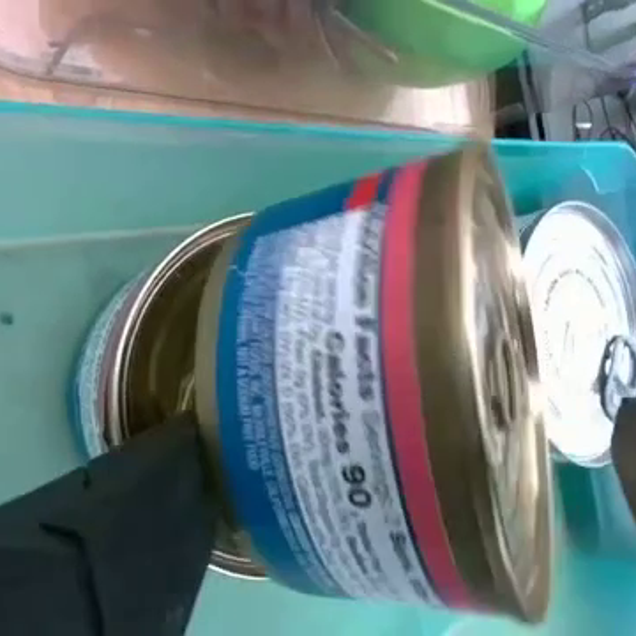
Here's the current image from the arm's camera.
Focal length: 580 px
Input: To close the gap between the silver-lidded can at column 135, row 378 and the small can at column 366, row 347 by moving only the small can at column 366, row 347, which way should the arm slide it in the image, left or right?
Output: left
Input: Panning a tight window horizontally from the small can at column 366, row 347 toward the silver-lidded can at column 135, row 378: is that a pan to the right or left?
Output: left
